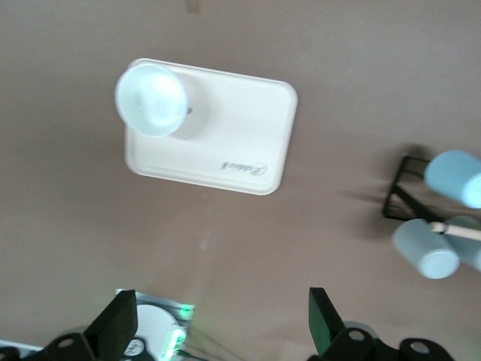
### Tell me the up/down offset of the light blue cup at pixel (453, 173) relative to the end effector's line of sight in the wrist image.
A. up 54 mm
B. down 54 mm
A

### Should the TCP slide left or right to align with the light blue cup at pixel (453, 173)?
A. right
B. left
A

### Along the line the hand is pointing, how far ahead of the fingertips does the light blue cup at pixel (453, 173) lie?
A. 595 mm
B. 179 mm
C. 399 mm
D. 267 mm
D

